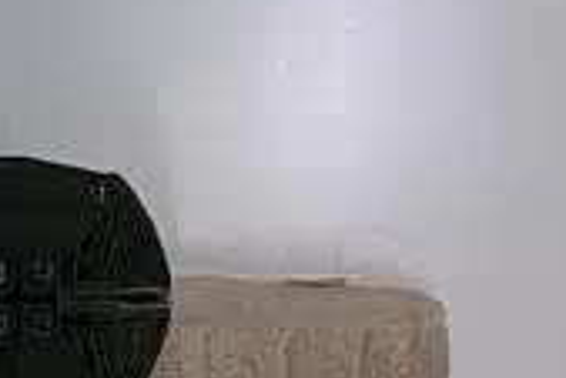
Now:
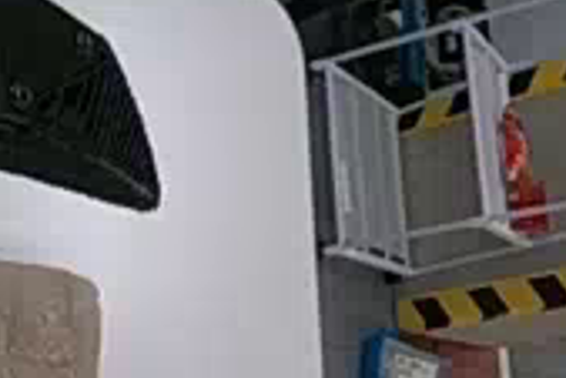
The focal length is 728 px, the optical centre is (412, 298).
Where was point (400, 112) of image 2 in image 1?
out of view
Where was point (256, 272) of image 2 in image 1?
[550, 110]
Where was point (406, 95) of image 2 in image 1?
out of view
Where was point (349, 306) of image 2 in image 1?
out of view
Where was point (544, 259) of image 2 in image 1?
out of view
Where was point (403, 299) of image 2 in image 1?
out of view
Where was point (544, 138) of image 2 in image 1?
out of view
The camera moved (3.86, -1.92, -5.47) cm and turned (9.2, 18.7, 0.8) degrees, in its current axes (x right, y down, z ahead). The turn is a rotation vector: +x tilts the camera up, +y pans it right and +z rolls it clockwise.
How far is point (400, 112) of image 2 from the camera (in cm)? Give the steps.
Same point in image 1: out of view, so can't triangulate
Depth by eye ≈ 232.0 cm
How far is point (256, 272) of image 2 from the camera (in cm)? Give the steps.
Same point in image 1: (550, 110)
Lens distortion: small
With the camera's turn undone = (550, 110) rotated by (-9.2, -18.7, -0.8) degrees = (307, 232)
Shift in x = 307 − 256 = 51 px
Pixels from centre = 307 − 412 = -105 px
Depth = (focal length × move right − pixels from centre × move ahead) ÷ shift = (728 × 3.86 − (-105) × (-5.47)) ÷ 51 = (2810.08 − 574.35) ÷ 51 = 2235.73 ÷ 51 = 43.8 cm
